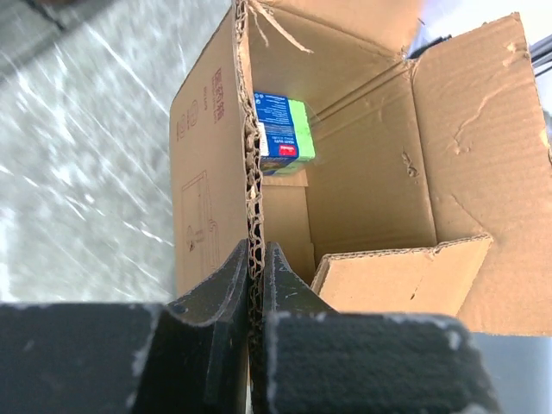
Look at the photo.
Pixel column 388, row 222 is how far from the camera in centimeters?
It's roughly 33.9cm from the lens.
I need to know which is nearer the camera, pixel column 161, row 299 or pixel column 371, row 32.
Pixel column 371, row 32, I think.
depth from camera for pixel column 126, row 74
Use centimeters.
It's about 41.7cm away.
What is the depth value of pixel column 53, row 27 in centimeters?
39.3cm or so.
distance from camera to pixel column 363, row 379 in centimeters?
It's about 3.0cm away.
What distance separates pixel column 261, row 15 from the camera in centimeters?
Approximately 25.0cm.
